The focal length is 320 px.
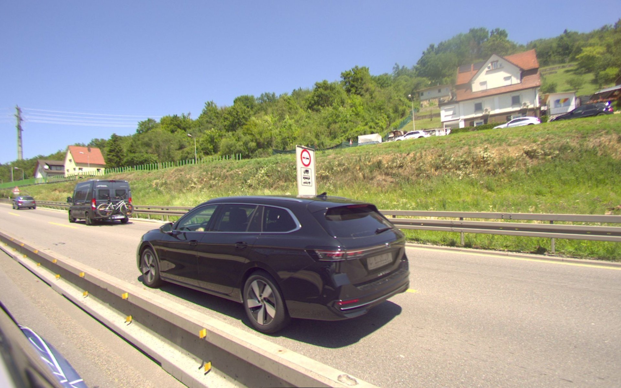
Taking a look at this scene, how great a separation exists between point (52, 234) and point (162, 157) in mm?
70595

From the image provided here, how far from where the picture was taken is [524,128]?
29.0 meters

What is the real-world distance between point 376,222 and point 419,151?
96.2ft

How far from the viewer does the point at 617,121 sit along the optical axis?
25.1 meters

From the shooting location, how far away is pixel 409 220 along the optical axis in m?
2.64

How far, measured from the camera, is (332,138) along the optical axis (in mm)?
60256

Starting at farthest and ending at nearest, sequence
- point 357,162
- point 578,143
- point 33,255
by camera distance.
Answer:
1. point 357,162
2. point 578,143
3. point 33,255

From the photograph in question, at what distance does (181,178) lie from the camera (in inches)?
1773

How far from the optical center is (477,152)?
25.6 meters

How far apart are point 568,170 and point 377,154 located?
15.3 meters

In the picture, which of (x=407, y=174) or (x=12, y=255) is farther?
(x=407, y=174)

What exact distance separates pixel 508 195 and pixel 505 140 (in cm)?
877

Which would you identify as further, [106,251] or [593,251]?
[106,251]

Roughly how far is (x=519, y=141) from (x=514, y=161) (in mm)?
3795

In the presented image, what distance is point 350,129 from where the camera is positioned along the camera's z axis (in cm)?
6055

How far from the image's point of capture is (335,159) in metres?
34.3

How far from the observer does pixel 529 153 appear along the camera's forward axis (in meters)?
24.2

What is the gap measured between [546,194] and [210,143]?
64.0 m

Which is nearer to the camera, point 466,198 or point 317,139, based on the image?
point 466,198

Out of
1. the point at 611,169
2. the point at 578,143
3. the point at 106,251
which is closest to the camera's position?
the point at 106,251

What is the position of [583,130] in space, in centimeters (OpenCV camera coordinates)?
(2135, -469, 2480)

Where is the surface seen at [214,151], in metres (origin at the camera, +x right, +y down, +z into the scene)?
(-20.19, -8.99, 71.56)

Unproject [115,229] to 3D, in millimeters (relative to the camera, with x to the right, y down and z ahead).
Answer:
(-9736, 1803, 16562)
